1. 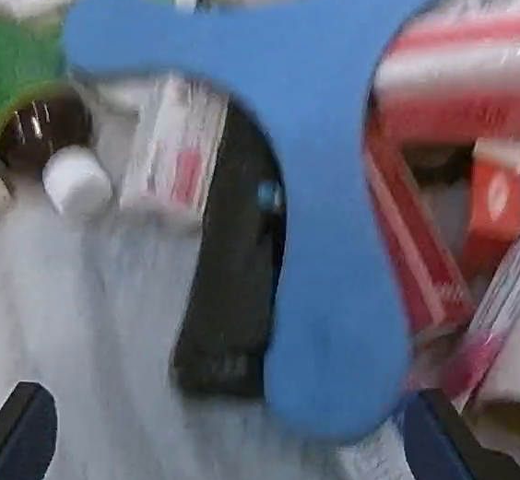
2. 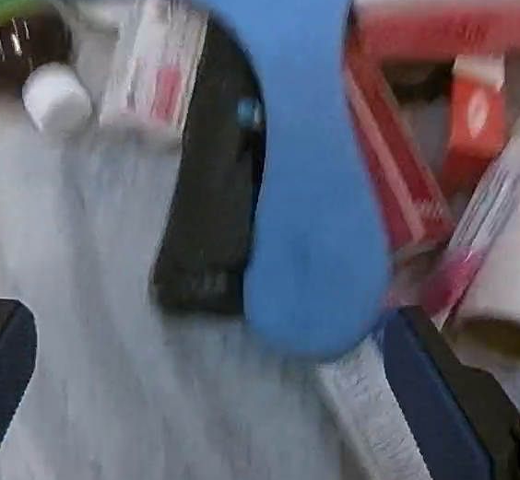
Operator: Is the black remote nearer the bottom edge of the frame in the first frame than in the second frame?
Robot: Yes.
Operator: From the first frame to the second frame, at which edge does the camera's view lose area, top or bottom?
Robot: Top.
